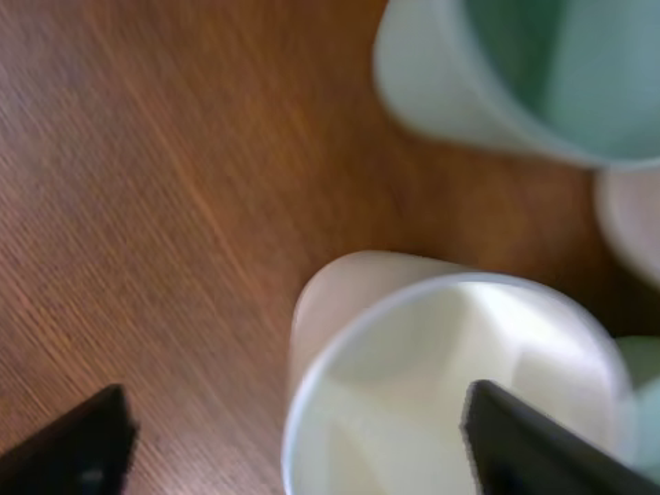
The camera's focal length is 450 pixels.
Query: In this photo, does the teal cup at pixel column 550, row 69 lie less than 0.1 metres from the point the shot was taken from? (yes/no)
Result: No
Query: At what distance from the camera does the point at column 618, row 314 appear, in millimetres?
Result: I'd say 194 millimetres.
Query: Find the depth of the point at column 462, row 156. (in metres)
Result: Looks like 0.173 metres.
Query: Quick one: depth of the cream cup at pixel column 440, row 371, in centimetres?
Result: About 17.6 centimetres from the camera.
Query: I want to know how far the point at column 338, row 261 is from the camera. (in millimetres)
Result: Somewhere near 168 millimetres.
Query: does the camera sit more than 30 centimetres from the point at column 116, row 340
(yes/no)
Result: No
